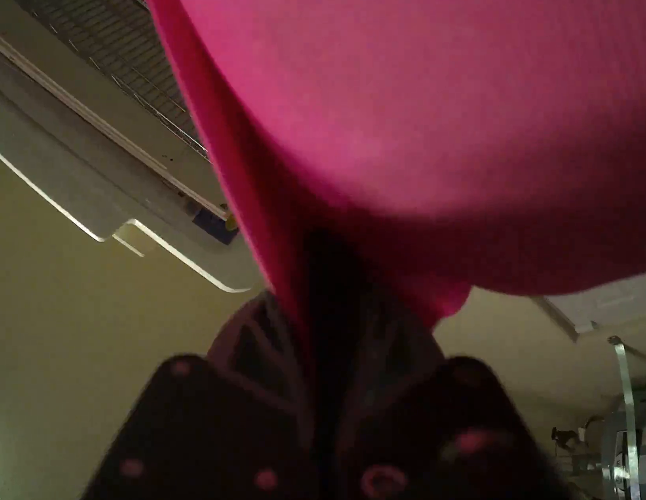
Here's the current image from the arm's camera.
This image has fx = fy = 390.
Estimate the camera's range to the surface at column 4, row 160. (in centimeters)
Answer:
Somewhere near 63.5 cm.
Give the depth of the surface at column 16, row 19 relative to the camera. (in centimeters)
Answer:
Roughly 63.3 cm.
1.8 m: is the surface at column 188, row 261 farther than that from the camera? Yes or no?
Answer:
no
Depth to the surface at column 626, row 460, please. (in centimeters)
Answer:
I'd estimate 131.3 cm.
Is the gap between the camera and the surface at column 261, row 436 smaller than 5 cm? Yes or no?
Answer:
no
